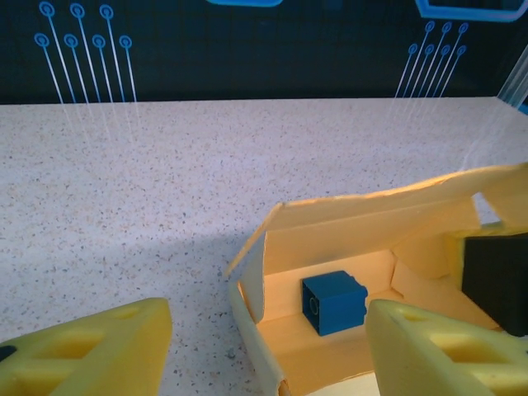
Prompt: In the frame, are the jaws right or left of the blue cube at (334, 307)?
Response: left

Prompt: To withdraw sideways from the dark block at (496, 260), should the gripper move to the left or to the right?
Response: left

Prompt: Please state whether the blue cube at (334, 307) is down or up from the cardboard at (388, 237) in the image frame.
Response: down

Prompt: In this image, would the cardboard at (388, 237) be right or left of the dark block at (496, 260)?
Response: left

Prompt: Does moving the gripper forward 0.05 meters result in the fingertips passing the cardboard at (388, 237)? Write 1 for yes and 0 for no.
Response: 0

